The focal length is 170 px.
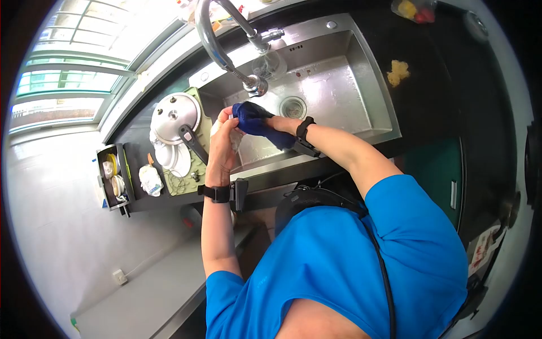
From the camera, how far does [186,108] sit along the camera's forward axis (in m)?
0.552

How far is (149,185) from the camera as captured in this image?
684mm

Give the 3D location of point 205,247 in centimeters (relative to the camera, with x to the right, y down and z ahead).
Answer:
(-15.2, 17.8, 32.9)

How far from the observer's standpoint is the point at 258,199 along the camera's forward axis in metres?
1.715

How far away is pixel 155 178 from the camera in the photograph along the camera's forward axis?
0.698m

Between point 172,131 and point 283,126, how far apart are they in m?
0.471

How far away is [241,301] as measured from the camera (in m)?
0.212

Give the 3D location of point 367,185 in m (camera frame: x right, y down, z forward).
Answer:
(0.139, 0.028, 0.232)

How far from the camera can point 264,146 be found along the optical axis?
0.754 m

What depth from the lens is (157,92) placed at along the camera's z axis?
25.08 inches

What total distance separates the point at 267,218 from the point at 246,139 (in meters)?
1.071

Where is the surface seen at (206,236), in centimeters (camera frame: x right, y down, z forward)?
(-14.7, 15.1, 33.3)

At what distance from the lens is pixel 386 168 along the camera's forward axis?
21.5cm

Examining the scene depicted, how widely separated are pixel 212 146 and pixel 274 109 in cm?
44.8

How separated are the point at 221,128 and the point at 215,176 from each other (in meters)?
0.099

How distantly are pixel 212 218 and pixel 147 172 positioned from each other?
62.5cm

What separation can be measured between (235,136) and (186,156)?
35.0cm

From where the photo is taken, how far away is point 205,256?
323 millimetres
